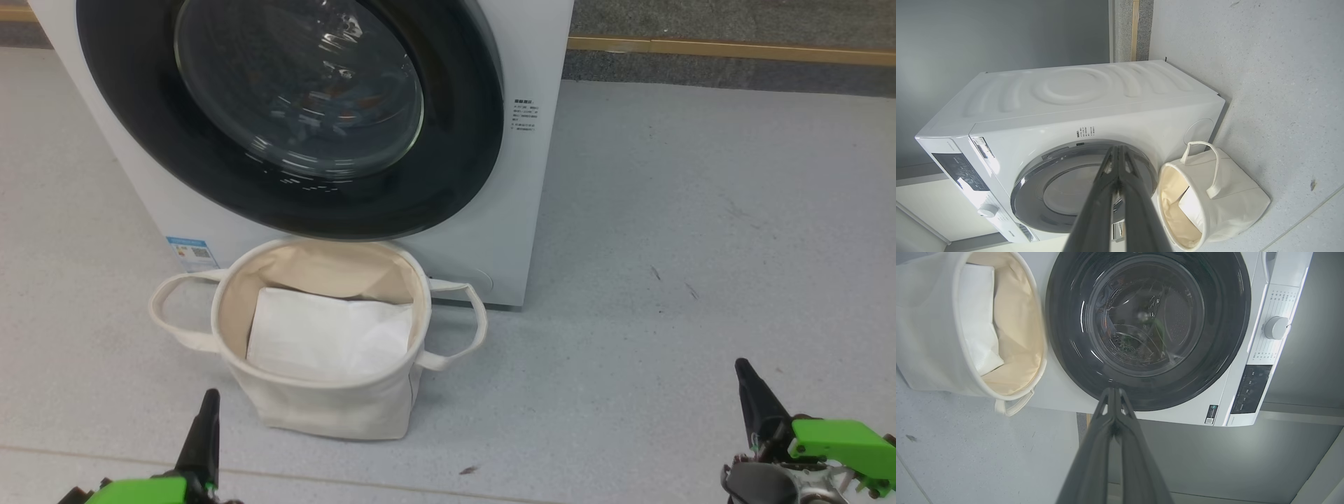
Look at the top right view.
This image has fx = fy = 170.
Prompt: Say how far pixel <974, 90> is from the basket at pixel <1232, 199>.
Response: 84.3 cm.

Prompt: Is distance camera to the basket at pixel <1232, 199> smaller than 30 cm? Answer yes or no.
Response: No.

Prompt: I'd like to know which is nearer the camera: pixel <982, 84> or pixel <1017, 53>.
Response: Pixel <982, 84>.

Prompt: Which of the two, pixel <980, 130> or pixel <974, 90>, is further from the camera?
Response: Pixel <974, 90>.

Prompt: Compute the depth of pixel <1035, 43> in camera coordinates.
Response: 108.0 cm.

